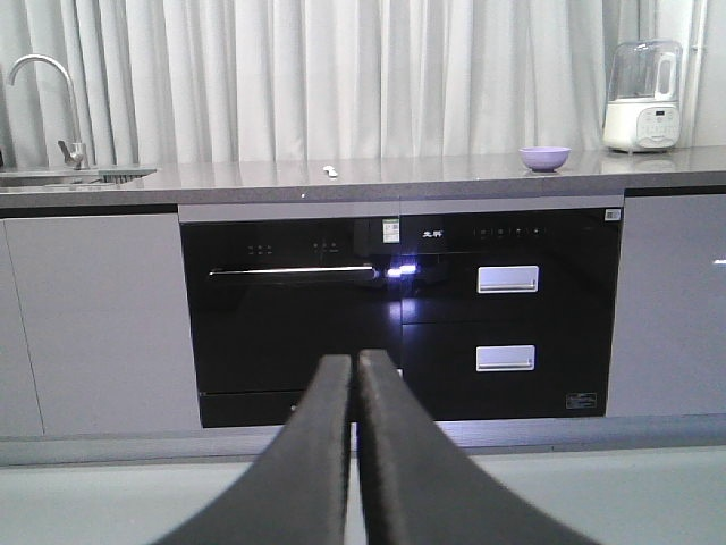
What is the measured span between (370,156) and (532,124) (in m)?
0.599

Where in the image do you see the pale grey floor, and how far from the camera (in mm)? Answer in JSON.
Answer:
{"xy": [635, 499], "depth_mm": 1458}

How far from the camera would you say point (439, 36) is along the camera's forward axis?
1966mm

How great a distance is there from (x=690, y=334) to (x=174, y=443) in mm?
1501

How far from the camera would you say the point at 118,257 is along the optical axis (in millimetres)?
1494

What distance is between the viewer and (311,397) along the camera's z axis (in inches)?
3.82

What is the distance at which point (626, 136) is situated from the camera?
1863 mm

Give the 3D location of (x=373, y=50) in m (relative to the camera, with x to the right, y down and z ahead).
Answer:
(0.084, -0.699, 1.984)

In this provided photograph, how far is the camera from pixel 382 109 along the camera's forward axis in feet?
6.594

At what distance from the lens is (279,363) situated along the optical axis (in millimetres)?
1586

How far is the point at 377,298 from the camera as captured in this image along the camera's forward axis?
5.047 ft

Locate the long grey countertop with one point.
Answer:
(430,176)

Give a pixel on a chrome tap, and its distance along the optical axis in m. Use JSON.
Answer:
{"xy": [77, 151], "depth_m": 1.897}

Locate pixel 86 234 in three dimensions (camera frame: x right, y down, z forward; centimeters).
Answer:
(-68.8, -3.7, 147.7)

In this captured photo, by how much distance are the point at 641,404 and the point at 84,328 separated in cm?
158.8

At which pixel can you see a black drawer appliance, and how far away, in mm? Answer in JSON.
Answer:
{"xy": [507, 307], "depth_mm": 1551}

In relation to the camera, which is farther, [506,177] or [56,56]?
[56,56]

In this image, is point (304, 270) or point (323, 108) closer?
point (304, 270)

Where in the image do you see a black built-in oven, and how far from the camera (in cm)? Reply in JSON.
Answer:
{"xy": [284, 319], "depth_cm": 154.9}

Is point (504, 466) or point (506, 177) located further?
point (504, 466)

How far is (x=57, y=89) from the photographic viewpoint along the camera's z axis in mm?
2000

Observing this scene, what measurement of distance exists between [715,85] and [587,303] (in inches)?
41.60

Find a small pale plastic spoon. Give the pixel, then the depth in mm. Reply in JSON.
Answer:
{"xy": [330, 172], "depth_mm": 1649}
